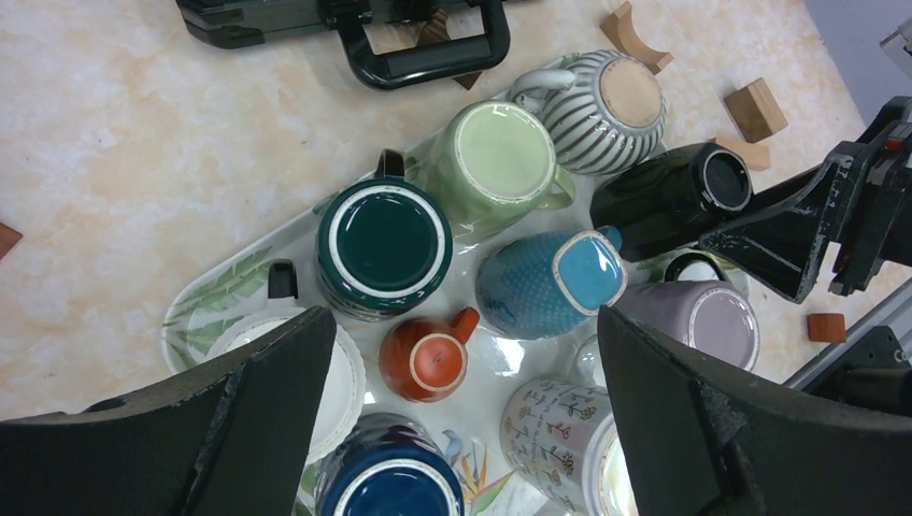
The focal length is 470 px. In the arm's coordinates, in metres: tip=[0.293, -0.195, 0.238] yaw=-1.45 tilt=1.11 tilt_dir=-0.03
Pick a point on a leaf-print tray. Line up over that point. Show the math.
Leaf-print tray: pixel (226, 295)
Going straight down, the gripper lands at: (379, 343)
Error right in the image ≈ -0.108 m
Error up in the image ≈ 0.031 m
Image right, in the arm's axes = (cos(yaw), sin(yaw)) = (cos(-1.45), sin(-1.45)) = (0.121, -0.993)
Image up, in the arm's axes = (-sin(yaw), cos(yaw)) = (0.993, 0.121)
Move = error right · image right + error up · image up = -0.108 · (0.121, -0.993) + 0.031 · (0.993, 0.121) = (0.018, 0.111) m
Target = tip + move = (0.293, -0.195) + (0.018, 0.111) = (0.311, -0.084) m
Length of the move = √(0.018² + 0.111²) = 0.112 m
Lined up to begin with (within 0.02 m)? 0.112 ≥ 0.02, so no
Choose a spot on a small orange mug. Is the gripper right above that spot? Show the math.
Small orange mug: pixel (423, 348)
Going straight down, the gripper lands at: (379, 343)
Error right in the image ≈ 0.023 m
Error up in the image ≈ -0.005 m
Image right, in the arm's axes = (cos(yaw), sin(yaw)) = (cos(-1.45), sin(-1.45)) = (0.121, -0.993)
Image up, in the arm's axes = (-sin(yaw), cos(yaw)) = (0.993, 0.121)
Move = error right · image right + error up · image up = 0.023 · (0.121, -0.993) + (-0.005) · (0.993, 0.121) = (-0.002, -0.023) m
Target = tip + move = (0.293, -0.195) + (-0.002, -0.023) = (0.291, -0.218) m
Length of the move = √((-0.002)² + (-0.023)²) = 0.023 m
Lined up (within 0.02 m)? 0.023 ≥ 0.02, so no
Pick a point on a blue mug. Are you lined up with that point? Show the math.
Blue mug: pixel (549, 278)
Going straight down, the gripper lands at: (379, 343)
Error right in the image ≈ 0.093 m
Error up in the image ≈ 0.038 m
Image right, in the arm's axes = (cos(yaw), sin(yaw)) = (cos(-1.45), sin(-1.45)) = (0.121, -0.993)
Image up, in the arm's axes = (-sin(yaw), cos(yaw)) = (0.993, 0.121)
Move = error right · image right + error up · image up = 0.093 · (0.121, -0.993) + 0.038 · (0.993, 0.121) = (0.049, -0.088) m
Target = tip + move = (0.293, -0.195) + (0.049, -0.088) = (0.342, -0.283) m
Length of the move = √(0.049² + (-0.088)²) = 0.101 m
Lined up (within 0.02 m)? 0.101 ≥ 0.02, so no
